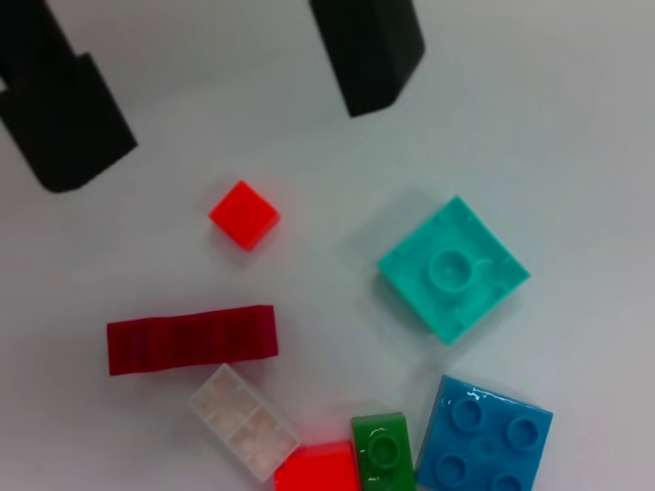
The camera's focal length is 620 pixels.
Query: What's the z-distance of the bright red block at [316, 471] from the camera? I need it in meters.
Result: 0.175 m or so.
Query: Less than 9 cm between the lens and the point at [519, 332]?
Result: no
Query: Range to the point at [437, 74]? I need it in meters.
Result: About 0.198 m.
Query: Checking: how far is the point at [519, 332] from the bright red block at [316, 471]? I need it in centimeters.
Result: That's roughly 7.2 cm.
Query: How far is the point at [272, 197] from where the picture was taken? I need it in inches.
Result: Around 7.8 in.
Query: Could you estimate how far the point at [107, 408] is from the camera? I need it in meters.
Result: Approximately 0.191 m.
